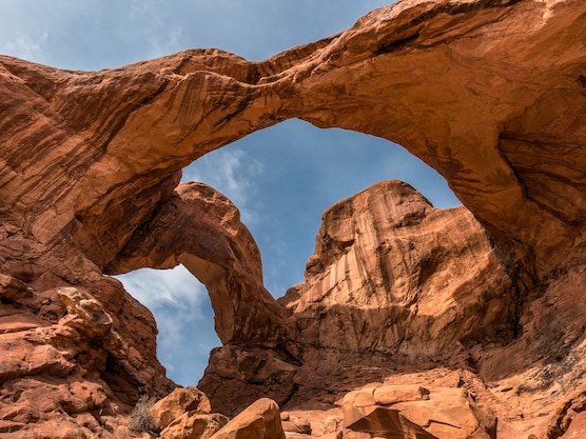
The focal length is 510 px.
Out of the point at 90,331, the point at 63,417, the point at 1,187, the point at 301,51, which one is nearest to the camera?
the point at 63,417

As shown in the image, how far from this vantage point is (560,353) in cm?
1261

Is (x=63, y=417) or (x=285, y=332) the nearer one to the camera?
(x=63, y=417)

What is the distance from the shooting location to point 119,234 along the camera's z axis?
16.7 metres

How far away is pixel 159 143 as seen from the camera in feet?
49.3

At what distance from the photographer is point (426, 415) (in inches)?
334

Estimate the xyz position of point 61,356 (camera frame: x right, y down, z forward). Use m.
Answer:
(-4.51, 2.67, 9.93)

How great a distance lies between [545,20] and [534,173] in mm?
5258

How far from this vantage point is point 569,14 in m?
10.7

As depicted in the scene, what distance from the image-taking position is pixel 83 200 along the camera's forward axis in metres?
14.4

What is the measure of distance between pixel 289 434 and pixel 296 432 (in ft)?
1.85

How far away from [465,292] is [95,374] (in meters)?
11.6

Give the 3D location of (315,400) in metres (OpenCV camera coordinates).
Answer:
(0.68, 5.39, 15.08)

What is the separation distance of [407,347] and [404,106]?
8251mm

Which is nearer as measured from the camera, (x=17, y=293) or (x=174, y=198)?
(x=17, y=293)

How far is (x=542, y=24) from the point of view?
1095 centimetres

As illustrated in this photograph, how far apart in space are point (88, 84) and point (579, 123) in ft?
45.0

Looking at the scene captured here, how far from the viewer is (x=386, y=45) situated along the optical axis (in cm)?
1301

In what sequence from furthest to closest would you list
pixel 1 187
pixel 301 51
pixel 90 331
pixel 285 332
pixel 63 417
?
pixel 285 332
pixel 301 51
pixel 1 187
pixel 90 331
pixel 63 417

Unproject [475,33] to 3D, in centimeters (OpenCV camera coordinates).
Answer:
(428, -437, 1183)

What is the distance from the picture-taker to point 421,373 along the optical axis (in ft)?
51.0

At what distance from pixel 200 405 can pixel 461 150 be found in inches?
399

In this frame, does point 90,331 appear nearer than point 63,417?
No
